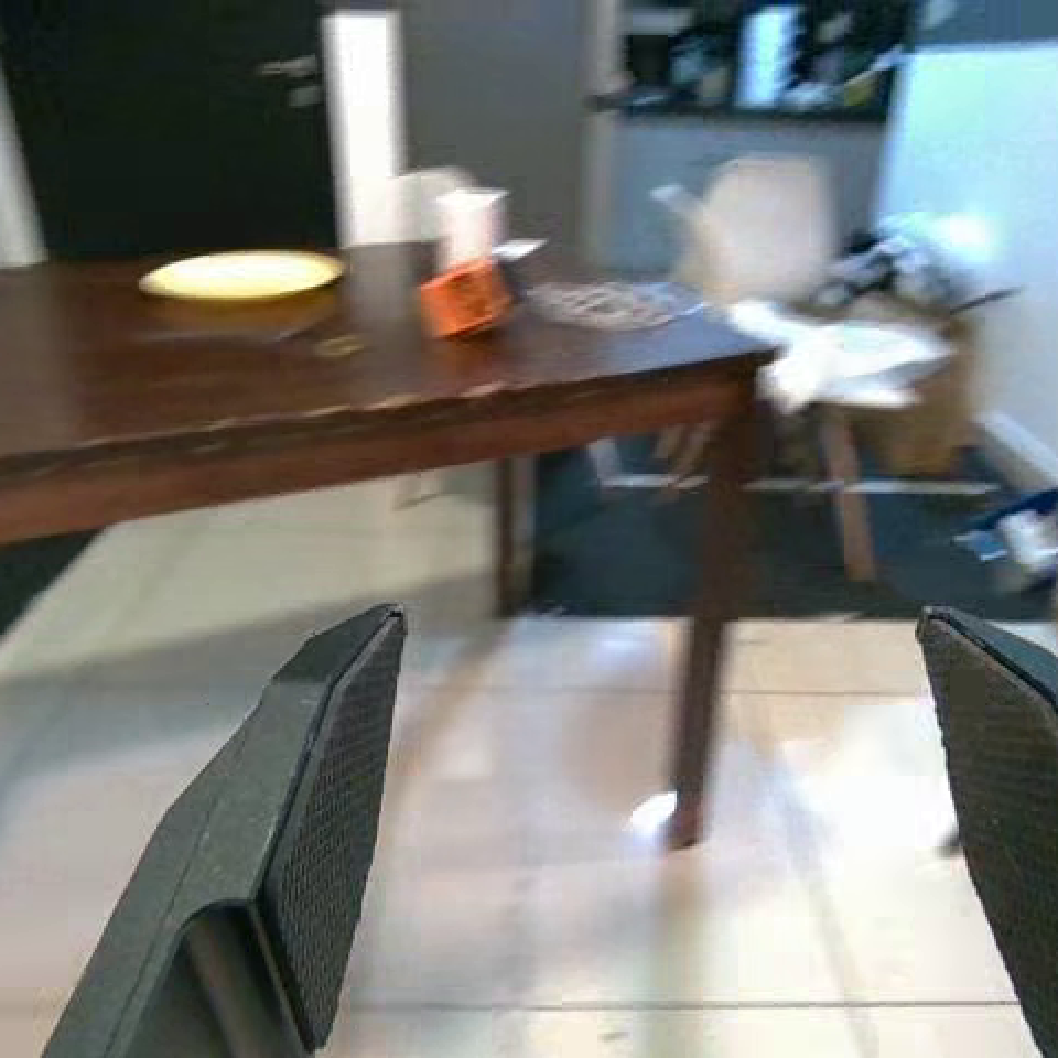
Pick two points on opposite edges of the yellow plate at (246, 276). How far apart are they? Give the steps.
Physical size ≈ 20.7 cm
Endpoints: (144, 276), (340, 276)
Apparent size = 340 - 144 = 196 px
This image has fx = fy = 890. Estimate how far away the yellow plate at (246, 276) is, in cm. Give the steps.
Depth = focal length × physical size / apparent size = 890 × 20.7 / 196 = 94.0 cm
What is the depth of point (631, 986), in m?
0.915
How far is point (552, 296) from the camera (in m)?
0.917
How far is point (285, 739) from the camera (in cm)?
7.7
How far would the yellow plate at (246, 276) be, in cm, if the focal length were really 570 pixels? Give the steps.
Depth = focal length × physical size / apparent size = 570 × 20.7 / 196 = 60.2 cm
